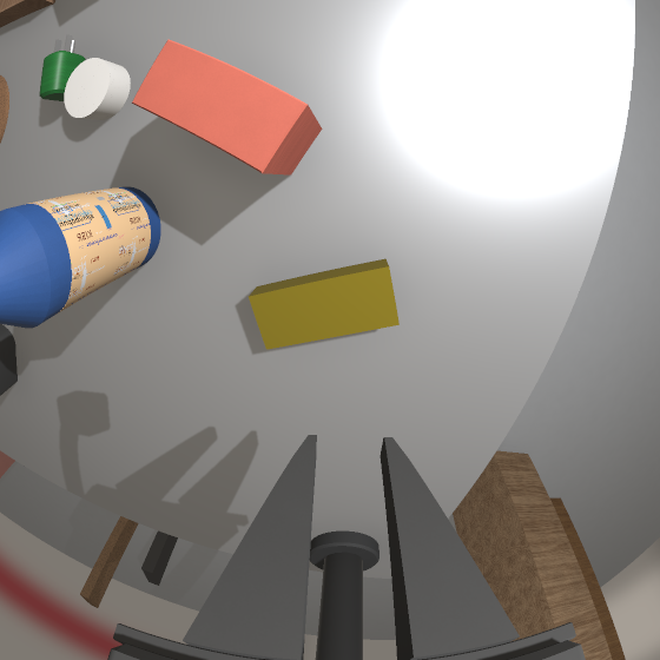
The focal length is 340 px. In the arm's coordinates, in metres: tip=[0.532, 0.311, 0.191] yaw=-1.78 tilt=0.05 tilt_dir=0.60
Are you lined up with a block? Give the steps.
Block: pixel (325, 304)
Spot straight below the gripper: (351, 328)
Gap right in the image ≈ -0.018 m
Gap up in the image ≈ 0.026 m
Image right, in the arm's axes = (cos(yaw), sin(yaw)) = (cos(-1.78), sin(-1.78)) = (-0.208, -0.978)
Image up, in the arm's axes = (-sin(yaw), cos(yaw)) = (0.978, -0.208)
Move = gap right × image right + gap up × image up = -0.018 × (-0.208, -0.978) + 0.026 × (0.978, -0.208) = (0.029, 0.012) m
Goal = tip + move = (0.532, 0.311) + (0.029, 0.012) = (0.561, 0.323) m
Distance to move = √(0.029² + 0.012²) = 0.031 m
Lined up (within 0.02 m)? 0.031 ≥ 0.02, so no
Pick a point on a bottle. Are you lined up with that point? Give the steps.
Bottle: pixel (71, 250)
Spot straight below the gripper: (351, 328)
Gap right in the image ≈ -0.144 m
Gap up in the image ≈ 0.079 m
Image right, in the arm's axes = (cos(yaw), sin(yaw)) = (cos(-1.78), sin(-1.78)) = (-0.208, -0.978)
Image up, in the arm's axes = (-sin(yaw), cos(yaw)) = (0.978, -0.208)
Move = gap right × image right + gap up × image up = -0.144 × (-0.208, -0.978) + 0.079 × (0.978, -0.208) = (0.107, 0.124) m
Goal = tip + move = (0.532, 0.311) + (0.107, 0.124) = (0.639, 0.435) m
Distance to move = √(0.107² + 0.124²) = 0.164 m
Lined up (within 0.02 m)? 0.164 ≥ 0.02, so no
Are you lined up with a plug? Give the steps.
Plug: pixel (59, 70)
Spot straight below the gripper: (351, 328)
Gap right in the image ≈ -0.217 m
Gap up in the image ≈ 0.208 m
Image right, in the arm's axes = (cos(yaw), sin(yaw)) = (cos(-1.78), sin(-1.78)) = (-0.208, -0.978)
Image up, in the arm's axes = (-sin(yaw), cos(yaw)) = (0.978, -0.208)
Move = gap right × image right + gap up × image up = -0.217 × (-0.208, -0.978) + 0.208 × (0.978, -0.208) = (0.249, 0.169) m
Goal = tip + move = (0.532, 0.311) + (0.249, 0.169) = (0.781, 0.480) m
Distance to move = √(0.249² + 0.169²) = 0.301 m
Lined up (within 0.02 m)? 0.301 ≥ 0.02, so no
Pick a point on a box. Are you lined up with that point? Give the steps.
Box: pixel (229, 109)
Spot straight below the gripper: (351, 328)
Gap right in the image ≈ -0.060 m
Gap up in the image ≈ 0.138 m
Image right, in the arm's axes = (cos(yaw), sin(yaw)) = (cos(-1.78), sin(-1.78)) = (-0.208, -0.978)
Image up, in the arm's axes = (-sin(yaw), cos(yaw)) = (0.978, -0.208)
Move = gap right × image right + gap up × image up = -0.060 × (-0.208, -0.978) + 0.138 × (0.978, -0.208) = (0.147, 0.030) m
Goal = tip + move = (0.532, 0.311) + (0.147, 0.030) = (0.679, 0.341) m
Distance to move = √(0.147² + 0.030²) = 0.150 m
Lined up (within 0.02 m)? 0.150 ≥ 0.02, so no
